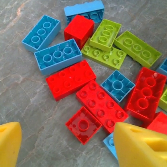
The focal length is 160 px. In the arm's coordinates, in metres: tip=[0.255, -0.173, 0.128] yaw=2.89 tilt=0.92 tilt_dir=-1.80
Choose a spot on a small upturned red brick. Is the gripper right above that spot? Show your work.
Small upturned red brick: at (83, 125)
Spot straight below the gripper: (71, 140)
Gap right in the image ≈ 0.016 m
Gap up in the image ≈ 0.015 m
Image right, in the arm's axes = (cos(yaw), sin(yaw)) = (cos(2.89), sin(2.89)) = (-0.969, 0.249)
Image up, in the arm's axes = (-sin(yaw), cos(yaw)) = (-0.249, -0.969)
Move = gap right * image right + gap up * image up = 0.016 * (-0.969, 0.249) + 0.015 * (-0.249, -0.969) = (-0.019, -0.011) m
Target = tip + move = (0.255, -0.173) + (-0.019, -0.011) = (0.236, -0.184) m
Distance to move = sqrt((-0.019)^2 + (-0.011)^2) = 0.022 m
Lined up (within 0.02 m)? 0.022 >= 0.02, so no
